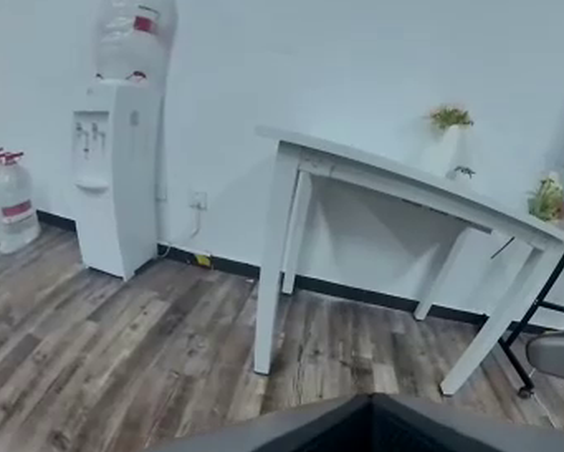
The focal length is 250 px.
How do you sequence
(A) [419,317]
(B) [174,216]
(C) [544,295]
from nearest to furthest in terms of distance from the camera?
(C) [544,295] < (A) [419,317] < (B) [174,216]

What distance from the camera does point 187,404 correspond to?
681 mm

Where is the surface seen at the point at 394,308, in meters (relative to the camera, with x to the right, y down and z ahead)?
(0.614, 0.463, 1.245)

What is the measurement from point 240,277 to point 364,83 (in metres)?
1.105

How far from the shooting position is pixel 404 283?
1190mm

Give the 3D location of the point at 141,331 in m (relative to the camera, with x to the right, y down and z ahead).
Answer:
(-0.577, 0.384, 0.943)

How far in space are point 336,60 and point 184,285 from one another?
3.971ft

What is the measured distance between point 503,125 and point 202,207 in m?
1.496

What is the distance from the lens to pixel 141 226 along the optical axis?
1293 mm

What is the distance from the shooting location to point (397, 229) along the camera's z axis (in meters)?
1.111

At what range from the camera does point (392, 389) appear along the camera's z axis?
0.745 metres

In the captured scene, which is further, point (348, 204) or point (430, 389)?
point (348, 204)

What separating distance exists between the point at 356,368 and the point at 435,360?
16.59 inches

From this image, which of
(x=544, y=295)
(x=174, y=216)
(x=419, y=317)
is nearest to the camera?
(x=544, y=295)

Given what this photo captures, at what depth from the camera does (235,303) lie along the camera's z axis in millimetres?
1172

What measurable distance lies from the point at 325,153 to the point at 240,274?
3.294ft

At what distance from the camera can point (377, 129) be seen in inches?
39.45

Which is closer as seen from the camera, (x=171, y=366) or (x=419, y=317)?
(x=171, y=366)

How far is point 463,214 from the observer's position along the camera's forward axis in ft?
1.610

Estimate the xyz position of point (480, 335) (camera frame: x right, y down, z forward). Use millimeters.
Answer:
(669, 371, 618)

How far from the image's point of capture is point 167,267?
1381 millimetres

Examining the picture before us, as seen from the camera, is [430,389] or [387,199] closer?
[430,389]

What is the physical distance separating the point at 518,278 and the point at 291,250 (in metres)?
0.949
